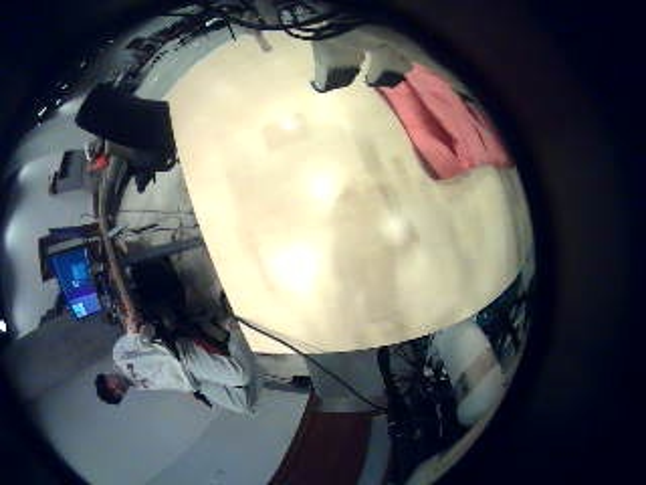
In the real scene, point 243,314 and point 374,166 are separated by 32.0 cm, point to point.
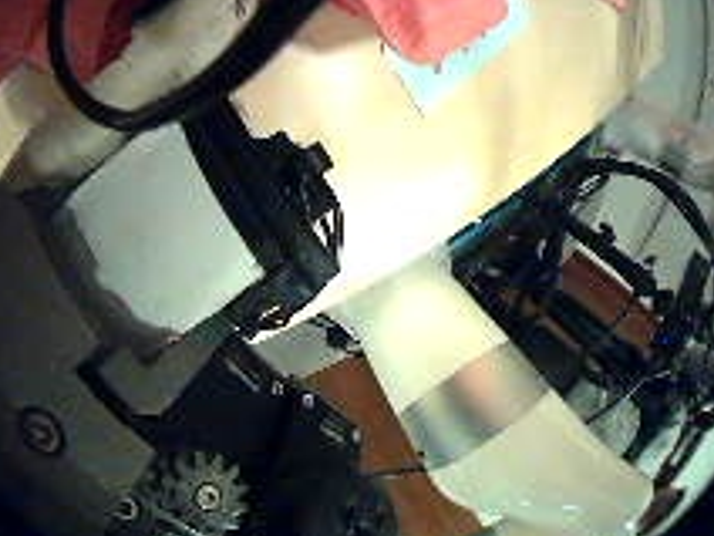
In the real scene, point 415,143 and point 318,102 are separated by 5.4 cm, point to point.
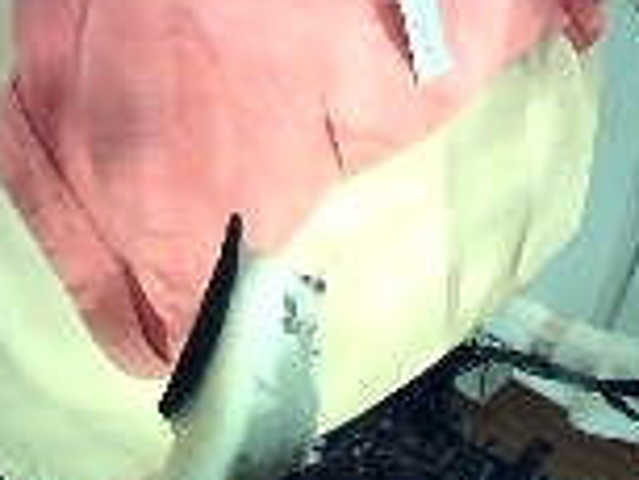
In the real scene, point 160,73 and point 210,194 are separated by 5.6 cm, point to point.
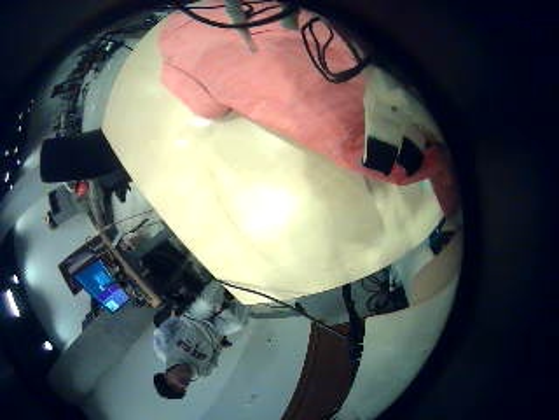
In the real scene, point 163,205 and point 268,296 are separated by 30.9 cm, point to point.
